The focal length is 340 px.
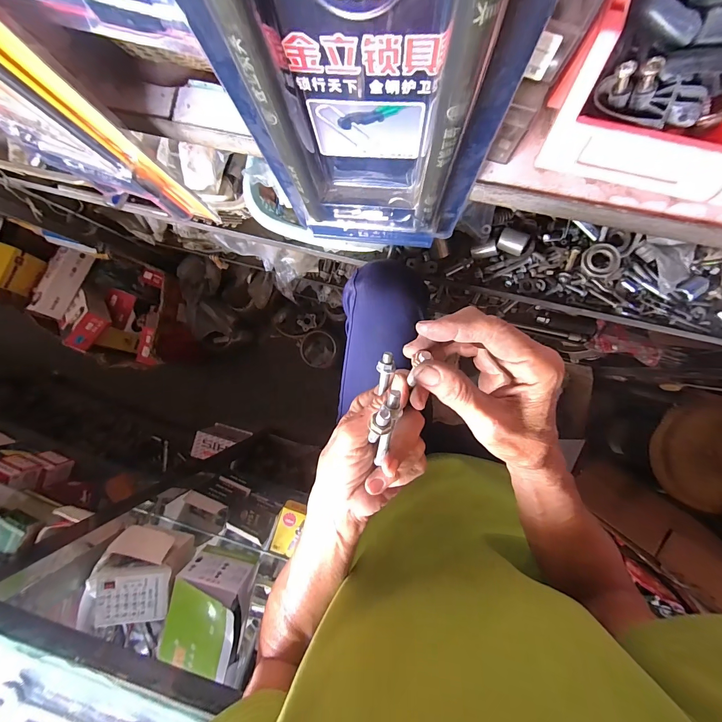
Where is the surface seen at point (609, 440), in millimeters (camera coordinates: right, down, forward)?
(803, 256, 1092)

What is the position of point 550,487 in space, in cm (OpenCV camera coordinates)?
(13.9, 9.3, 24.9)

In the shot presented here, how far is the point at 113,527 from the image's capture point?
21.76 inches

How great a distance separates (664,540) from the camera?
763 mm

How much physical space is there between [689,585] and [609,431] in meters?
0.491

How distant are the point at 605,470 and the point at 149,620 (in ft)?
3.509

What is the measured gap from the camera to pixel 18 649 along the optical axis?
334mm

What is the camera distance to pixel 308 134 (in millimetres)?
192

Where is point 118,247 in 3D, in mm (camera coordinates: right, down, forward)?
(-603, -282, 841)

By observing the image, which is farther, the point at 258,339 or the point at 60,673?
the point at 258,339

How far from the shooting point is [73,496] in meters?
0.886

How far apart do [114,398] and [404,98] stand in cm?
143.3

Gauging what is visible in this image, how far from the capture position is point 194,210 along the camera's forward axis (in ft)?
1.141

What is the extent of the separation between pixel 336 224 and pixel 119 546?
2.012ft

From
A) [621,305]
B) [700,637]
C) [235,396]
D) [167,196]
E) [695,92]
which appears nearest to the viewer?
[695,92]

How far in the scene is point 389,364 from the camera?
25.4 centimetres

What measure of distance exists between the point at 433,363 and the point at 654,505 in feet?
3.174

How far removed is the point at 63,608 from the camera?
1.851 feet

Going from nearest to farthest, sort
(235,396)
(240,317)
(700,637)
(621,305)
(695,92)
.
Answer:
(695,92) < (700,637) < (621,305) < (240,317) < (235,396)

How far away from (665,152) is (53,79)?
0.350 meters

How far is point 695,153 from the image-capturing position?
0.620 ft

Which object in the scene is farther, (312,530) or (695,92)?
(312,530)

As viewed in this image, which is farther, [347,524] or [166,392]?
[166,392]
